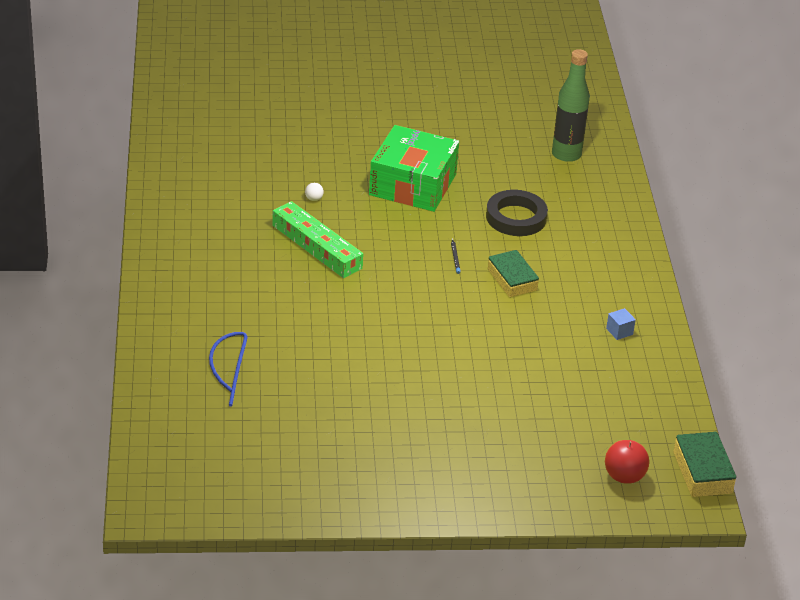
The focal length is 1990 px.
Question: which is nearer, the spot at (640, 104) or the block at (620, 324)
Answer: The block at (620, 324)

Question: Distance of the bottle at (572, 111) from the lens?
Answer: Approx. 3.85 meters

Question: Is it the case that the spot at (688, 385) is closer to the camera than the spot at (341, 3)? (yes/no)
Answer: Yes

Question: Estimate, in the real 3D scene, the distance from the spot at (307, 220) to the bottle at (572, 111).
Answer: Approx. 0.58 meters

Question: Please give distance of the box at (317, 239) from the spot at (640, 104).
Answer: Approx. 1.97 meters

